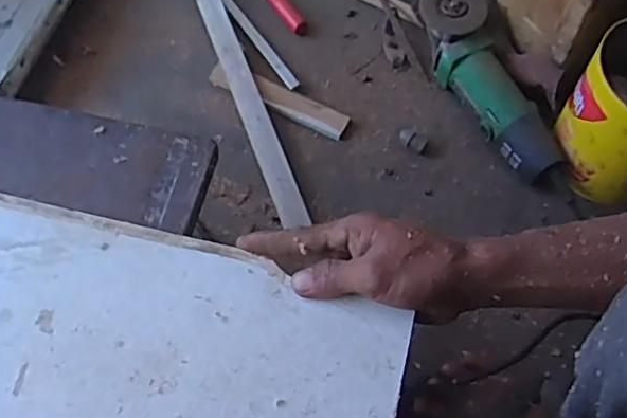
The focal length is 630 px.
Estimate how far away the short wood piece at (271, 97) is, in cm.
80.6
